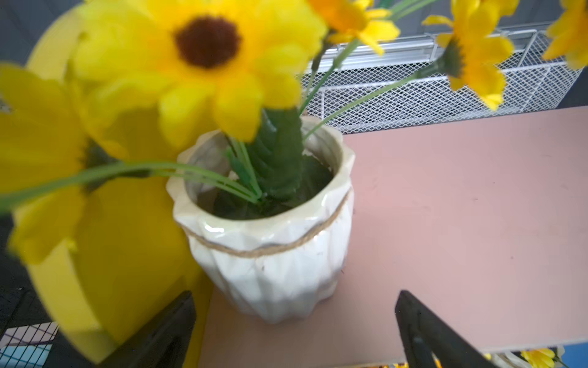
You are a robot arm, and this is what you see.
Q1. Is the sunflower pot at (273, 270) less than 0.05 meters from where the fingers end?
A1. Yes

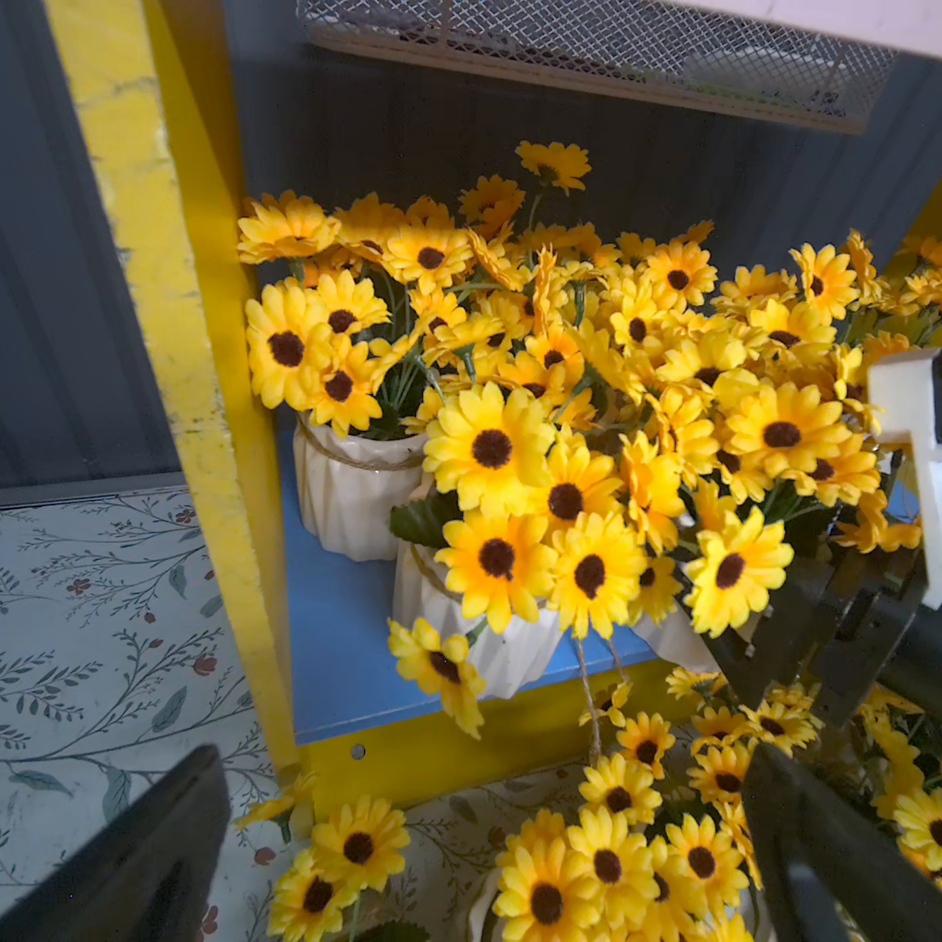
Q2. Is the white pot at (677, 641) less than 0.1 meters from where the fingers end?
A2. No

